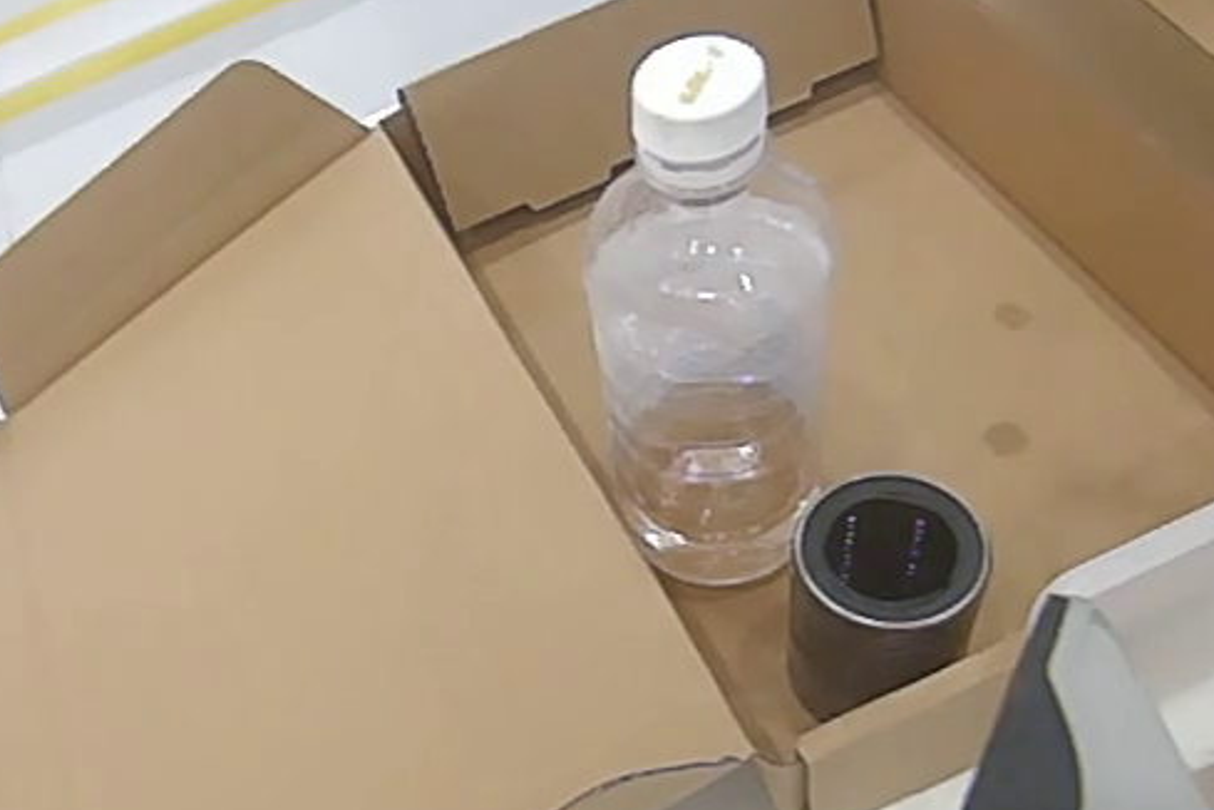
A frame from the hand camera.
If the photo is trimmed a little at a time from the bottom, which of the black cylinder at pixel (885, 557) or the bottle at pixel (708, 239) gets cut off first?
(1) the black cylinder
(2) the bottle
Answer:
1
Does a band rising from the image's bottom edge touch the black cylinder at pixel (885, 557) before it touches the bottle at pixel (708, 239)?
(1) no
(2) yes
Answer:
2
